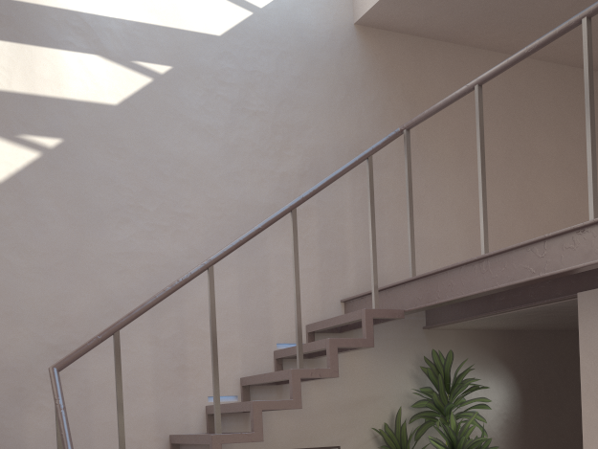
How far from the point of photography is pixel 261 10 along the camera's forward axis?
6.62 metres

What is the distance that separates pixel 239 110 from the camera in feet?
21.0

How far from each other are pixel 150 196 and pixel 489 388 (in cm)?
295

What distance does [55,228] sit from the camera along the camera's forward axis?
5711 mm

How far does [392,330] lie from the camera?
651 cm

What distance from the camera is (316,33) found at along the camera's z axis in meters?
6.76

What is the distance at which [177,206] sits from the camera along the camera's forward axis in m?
6.06

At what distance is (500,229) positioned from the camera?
7093 millimetres

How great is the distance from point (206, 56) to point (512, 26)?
7.65 feet

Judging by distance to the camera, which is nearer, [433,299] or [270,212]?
[433,299]

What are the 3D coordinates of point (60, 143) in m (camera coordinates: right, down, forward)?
(-1.47, -0.47, 5.85)

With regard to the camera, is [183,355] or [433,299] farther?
[183,355]

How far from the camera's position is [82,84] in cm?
599

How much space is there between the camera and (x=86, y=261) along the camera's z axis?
18.8 feet

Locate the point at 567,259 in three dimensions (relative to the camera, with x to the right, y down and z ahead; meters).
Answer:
(1.29, 0.16, 4.17)

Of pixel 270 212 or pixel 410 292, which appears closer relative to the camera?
pixel 410 292

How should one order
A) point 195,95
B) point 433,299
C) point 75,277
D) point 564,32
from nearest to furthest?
point 564,32
point 433,299
point 75,277
point 195,95

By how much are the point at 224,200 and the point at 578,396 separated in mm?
3374

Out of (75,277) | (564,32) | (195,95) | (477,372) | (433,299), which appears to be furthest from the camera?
(477,372)

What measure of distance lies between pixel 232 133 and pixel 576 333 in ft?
10.7

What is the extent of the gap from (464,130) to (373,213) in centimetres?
188

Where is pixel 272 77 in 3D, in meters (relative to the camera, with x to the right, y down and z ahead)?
(-0.17, -0.99, 6.54)

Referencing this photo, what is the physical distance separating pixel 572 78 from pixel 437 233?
1.98 m
